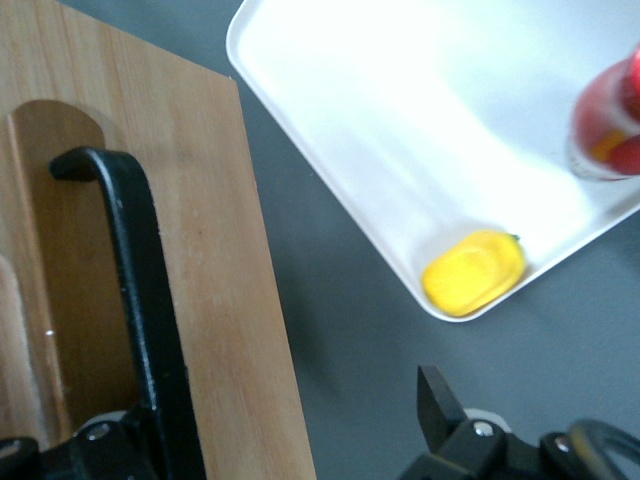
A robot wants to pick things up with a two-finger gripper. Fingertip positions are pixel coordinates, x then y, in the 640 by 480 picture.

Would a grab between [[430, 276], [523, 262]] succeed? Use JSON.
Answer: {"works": false, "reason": "too_narrow"}

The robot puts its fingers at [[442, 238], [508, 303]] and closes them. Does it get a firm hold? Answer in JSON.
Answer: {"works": true}

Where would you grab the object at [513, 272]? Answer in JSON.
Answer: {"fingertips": [[448, 233], [506, 306]]}

